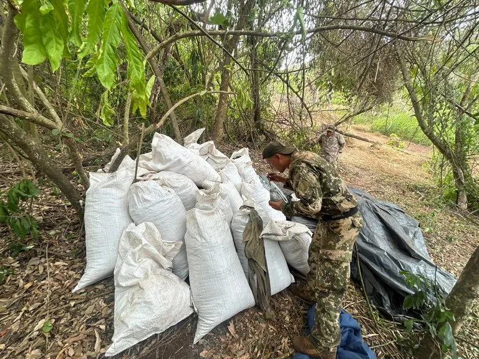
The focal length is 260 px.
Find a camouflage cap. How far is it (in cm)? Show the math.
Position in the image: (276, 149)
Opposite edges: (262, 151), (295, 148)
Size in the image = √((295 − 262)² + (151 − 148)²) = 33 px
Real size ≈ 25.5 cm
Distance = focal length × real size ÷ size in the image = 260 × 25.5 ÷ 33 = 200.9 cm
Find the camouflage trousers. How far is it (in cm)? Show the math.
Position in the image: (330, 276)
Opposite edges: (321, 348), (337, 220)
Size in the image = √((337 − 321)² + (348 − 220)²) = 129 px
Real size ≈ 93.8 cm
Distance = focal length × real size ÷ size in the image = 260 × 93.8 ÷ 129 = 189.1 cm
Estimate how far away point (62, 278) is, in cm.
189.4
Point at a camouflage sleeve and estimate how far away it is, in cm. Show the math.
Position in the image: (304, 192)
Opposite edges: (302, 215), (305, 164)
Size in the image = √((305 − 302)² + (215 − 164)²) = 51 px
Real size ≈ 35.7 cm
Distance = focal length × real size ÷ size in the image = 260 × 35.7 ÷ 51 = 182.0 cm
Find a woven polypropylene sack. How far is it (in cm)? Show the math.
Position in the image: (214, 270)
Opposite edges: (204, 210), (222, 321)
Size in the image = √((222 − 204)² + (321 − 210)²) = 112 px
Real size ≈ 76.5 cm
Distance = focal length × real size ÷ size in the image = 260 × 76.5 ÷ 112 = 177.6 cm
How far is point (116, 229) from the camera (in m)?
1.918
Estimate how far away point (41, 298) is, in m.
1.769
